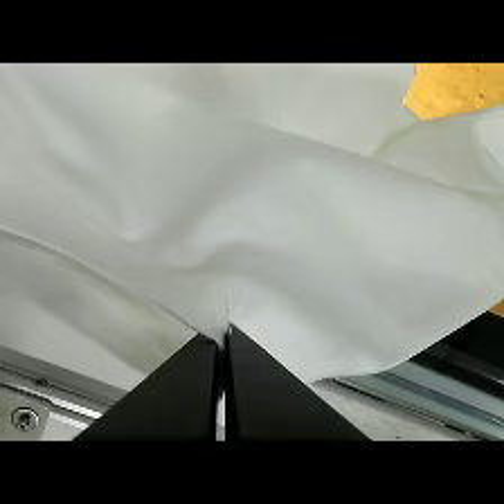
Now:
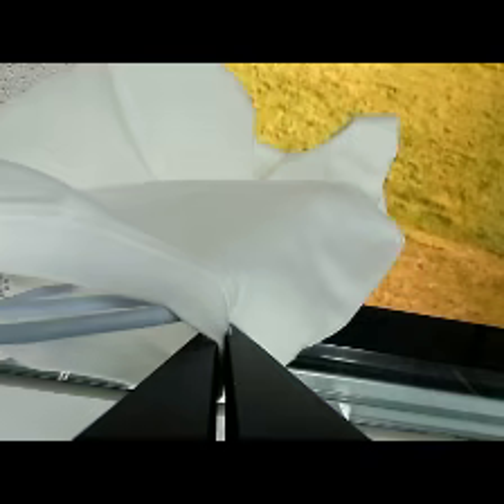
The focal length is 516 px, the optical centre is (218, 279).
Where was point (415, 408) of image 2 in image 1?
[457, 404]
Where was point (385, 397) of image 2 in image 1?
[433, 387]
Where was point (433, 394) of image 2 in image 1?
[479, 395]
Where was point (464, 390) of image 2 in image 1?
out of view
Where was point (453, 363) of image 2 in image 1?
out of view
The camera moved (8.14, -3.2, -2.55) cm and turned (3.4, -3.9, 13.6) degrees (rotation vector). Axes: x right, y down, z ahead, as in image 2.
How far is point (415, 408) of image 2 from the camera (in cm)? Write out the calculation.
Same point in image 1: (457, 404)
Lens distortion: small
Corrected for the turn = (457, 404) rotated by (-3.4, 3.9, -13.6) degrees = (532, 374)
Shift in x = 532 - 415 = 117 px
Pixels from centre = 532 - 218 = 314 px
Depth = (focal length · move right - pixels from centre · move ahead) / shift = (516 · 8.14 - 314 · (-2.55)) / 117 = (4200.24 - (-800.7)) / 117 = 5000.94 / 117 = 42.7 cm
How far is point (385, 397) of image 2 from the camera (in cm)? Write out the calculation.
Same point in image 1: (433, 387)
Lens distortion: small
Corrected for the turn = (433, 387) rotated by (-3.4, 3.9, -13.6) degrees = (502, 363)
Shift in x = 502 - 385 = 117 px
Pixels from centre = 502 - 218 = 284 px
Depth = (focal length · move right - pixels from centre · move ahead) / shift = (516 · 8.14 - 284 · (-2.55)) / 117 = (4200.24 - (-724.2)) / 117 = 4924.44 / 117 = 42.1 cm
